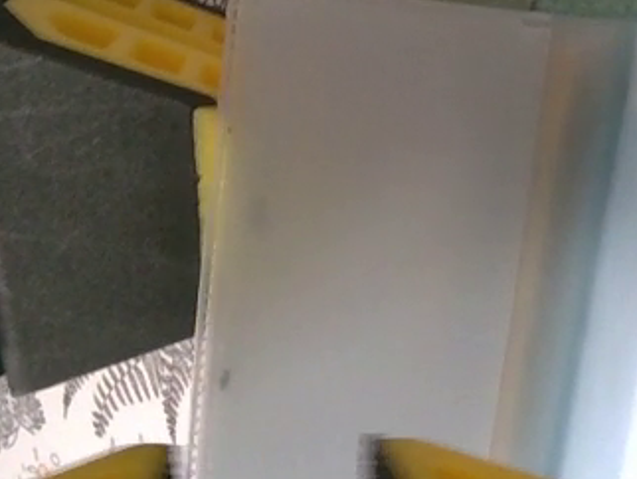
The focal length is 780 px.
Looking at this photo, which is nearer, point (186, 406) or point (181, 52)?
point (181, 52)

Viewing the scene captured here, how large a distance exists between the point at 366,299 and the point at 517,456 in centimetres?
4.7

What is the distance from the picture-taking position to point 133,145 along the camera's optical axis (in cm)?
10.2

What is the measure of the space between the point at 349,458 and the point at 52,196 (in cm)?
6.1

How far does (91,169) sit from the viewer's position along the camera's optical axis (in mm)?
104

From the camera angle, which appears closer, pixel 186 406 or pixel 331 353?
pixel 331 353

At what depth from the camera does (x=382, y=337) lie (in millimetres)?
122

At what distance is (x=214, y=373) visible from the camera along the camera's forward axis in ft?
0.35

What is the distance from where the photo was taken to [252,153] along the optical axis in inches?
3.95

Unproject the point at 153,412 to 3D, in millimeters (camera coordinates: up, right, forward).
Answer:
(-52, -50, 235)

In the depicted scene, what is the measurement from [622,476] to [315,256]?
2.65 inches

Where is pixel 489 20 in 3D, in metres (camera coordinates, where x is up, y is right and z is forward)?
(0.033, 0.025, 0.115)

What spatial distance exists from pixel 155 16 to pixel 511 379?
8.9 cm

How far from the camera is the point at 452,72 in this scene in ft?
0.36

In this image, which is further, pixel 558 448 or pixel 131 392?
pixel 131 392

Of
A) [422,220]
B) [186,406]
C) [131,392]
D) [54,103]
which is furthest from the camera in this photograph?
[131,392]

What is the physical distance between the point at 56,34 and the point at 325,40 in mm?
38

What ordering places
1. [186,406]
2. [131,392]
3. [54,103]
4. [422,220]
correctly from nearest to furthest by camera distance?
[54,103] → [422,220] → [186,406] → [131,392]

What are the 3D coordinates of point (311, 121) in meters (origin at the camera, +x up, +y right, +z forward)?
(0.016, -0.001, 0.103)

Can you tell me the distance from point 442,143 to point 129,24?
5.2 cm

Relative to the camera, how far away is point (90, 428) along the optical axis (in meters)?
0.26

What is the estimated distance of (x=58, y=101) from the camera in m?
0.10

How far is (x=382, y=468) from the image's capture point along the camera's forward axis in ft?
0.28
